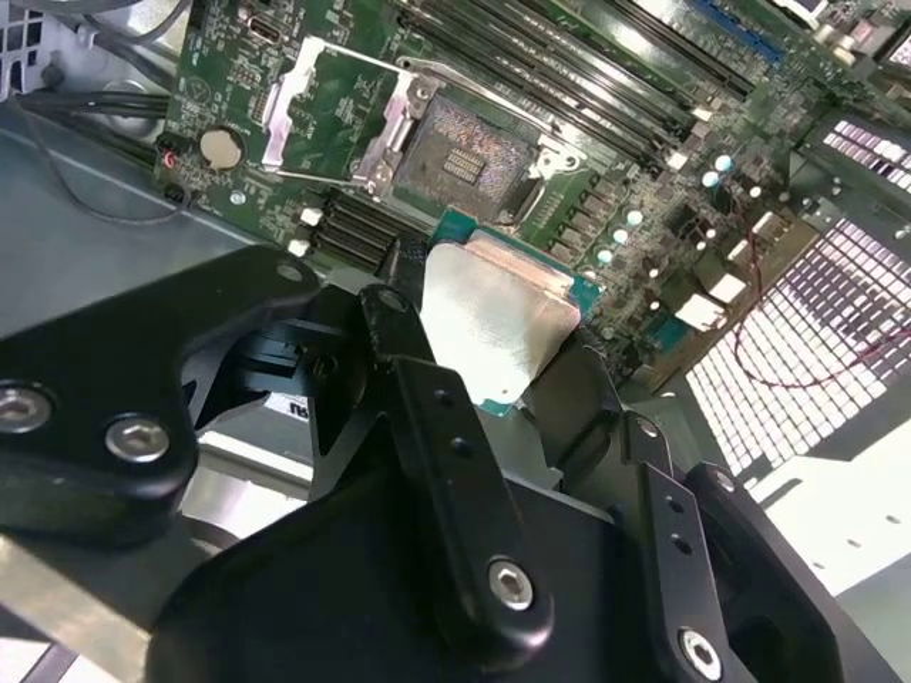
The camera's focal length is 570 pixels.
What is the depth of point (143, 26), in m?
0.270
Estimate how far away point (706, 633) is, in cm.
7.0
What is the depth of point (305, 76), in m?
0.228
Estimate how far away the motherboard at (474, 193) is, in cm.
29.4
